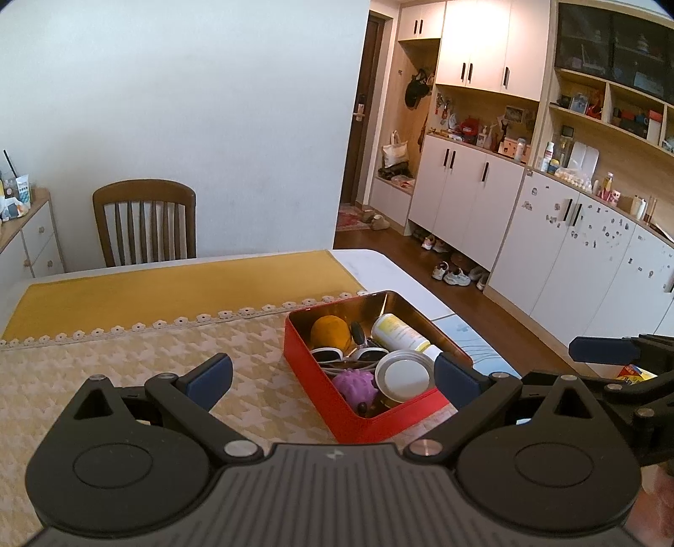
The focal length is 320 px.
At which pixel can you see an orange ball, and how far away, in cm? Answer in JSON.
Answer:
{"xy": [331, 332], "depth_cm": 38.7}

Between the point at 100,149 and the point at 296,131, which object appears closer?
the point at 100,149

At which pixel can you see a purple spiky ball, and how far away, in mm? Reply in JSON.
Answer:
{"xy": [356, 385], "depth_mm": 316}

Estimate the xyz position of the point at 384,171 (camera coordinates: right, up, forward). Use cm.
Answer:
(50.4, 110.2, 301.1)

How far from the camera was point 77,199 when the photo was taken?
86.8 cm

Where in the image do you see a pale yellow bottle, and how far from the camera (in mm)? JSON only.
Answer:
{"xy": [400, 334], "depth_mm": 403}

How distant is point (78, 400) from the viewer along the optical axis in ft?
0.219

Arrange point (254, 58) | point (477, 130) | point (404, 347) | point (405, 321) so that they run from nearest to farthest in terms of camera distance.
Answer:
point (404, 347), point (405, 321), point (254, 58), point (477, 130)

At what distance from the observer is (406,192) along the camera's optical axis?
2.731 m

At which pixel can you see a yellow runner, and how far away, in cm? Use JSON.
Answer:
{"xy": [168, 286], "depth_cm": 49.3}

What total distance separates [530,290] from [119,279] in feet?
6.927

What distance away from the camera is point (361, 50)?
3.558ft

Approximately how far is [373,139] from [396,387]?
298.6 cm

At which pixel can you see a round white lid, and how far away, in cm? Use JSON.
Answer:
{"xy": [404, 374], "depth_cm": 34.8}

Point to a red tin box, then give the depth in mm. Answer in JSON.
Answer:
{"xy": [311, 378], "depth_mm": 341}

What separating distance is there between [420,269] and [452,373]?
231.6 centimetres

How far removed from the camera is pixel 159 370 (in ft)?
1.132

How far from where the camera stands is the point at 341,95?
1.169m

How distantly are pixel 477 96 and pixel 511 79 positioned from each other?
0.502 meters

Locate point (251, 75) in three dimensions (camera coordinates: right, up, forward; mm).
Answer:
(-311, 771, 969)

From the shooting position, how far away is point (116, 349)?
35.4 centimetres

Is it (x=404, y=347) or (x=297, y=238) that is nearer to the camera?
(x=404, y=347)

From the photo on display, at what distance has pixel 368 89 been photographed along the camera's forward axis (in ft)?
8.899
